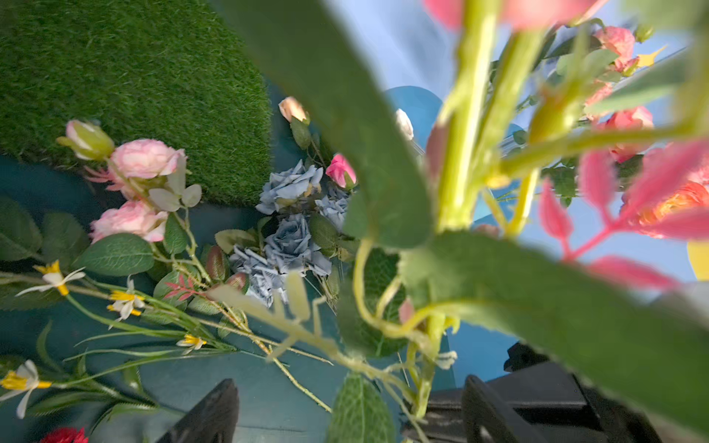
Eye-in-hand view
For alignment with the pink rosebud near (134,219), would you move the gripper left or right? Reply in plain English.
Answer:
To reach the pink rosebud near (134,219), the hand has to go left.
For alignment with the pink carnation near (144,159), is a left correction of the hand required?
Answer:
Yes
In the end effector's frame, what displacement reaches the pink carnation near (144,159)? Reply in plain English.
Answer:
Using the gripper's own axes, the move from the fingertips to the pink carnation near (144,159) is 0.187m left, 0.047m up and 0.169m forward.
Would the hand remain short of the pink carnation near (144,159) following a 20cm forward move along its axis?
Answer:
No
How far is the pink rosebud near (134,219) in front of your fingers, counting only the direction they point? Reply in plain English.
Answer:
Depth-wise, along the approach, the pink rosebud near (134,219) lies in front of the fingers by 0.144m.
